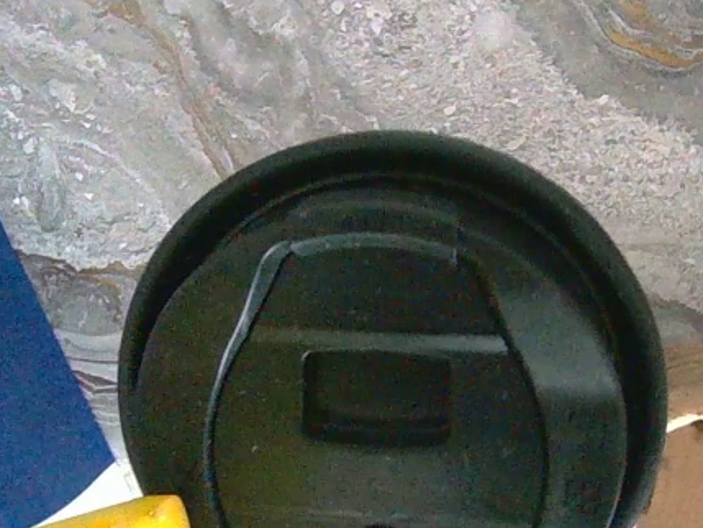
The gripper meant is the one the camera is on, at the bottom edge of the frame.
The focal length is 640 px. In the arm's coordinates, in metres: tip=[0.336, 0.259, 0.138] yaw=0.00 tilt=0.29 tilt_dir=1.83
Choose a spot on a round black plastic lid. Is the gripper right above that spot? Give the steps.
Round black plastic lid: pixel (387, 396)
Where the gripper would land: (453, 523)
Error right in the picture ≈ -0.009 m
Error up in the picture ≈ 0.020 m
Picture right, in the arm's axes = (cos(yaw), sin(yaw)) = (cos(0.00), sin(0.00)) = (1.000, 0.000)
Picture up, in the arm's axes = (-sin(yaw), cos(yaw)) = (0.000, 1.000)
Move = error right × picture right + error up × picture up = -0.009 × (1.000, 0.000) + 0.020 × (0.000, 1.000) = (-0.009, 0.020) m
Goal = tip + move = (0.336, 0.259) + (-0.009, 0.020) = (0.327, 0.279) m
Length of the move = √((-0.009)² + 0.020²) = 0.022 m
Lined up (within 0.02 m)? 0.022 ≥ 0.02, so no
